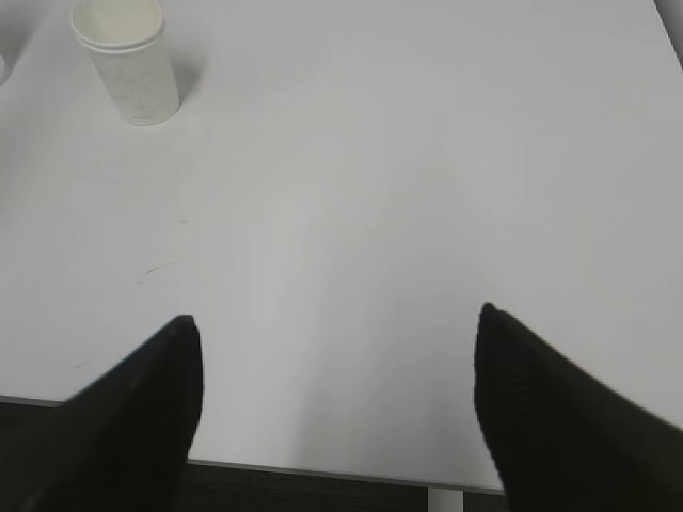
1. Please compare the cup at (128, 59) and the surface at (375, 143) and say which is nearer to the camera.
cup at (128, 59)
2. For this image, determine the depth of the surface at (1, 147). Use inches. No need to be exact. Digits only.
17
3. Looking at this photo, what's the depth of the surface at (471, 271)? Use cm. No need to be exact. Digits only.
38
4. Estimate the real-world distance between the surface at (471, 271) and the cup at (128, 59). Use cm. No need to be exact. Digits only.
29
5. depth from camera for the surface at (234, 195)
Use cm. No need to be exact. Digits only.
41
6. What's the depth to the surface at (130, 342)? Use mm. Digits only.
344
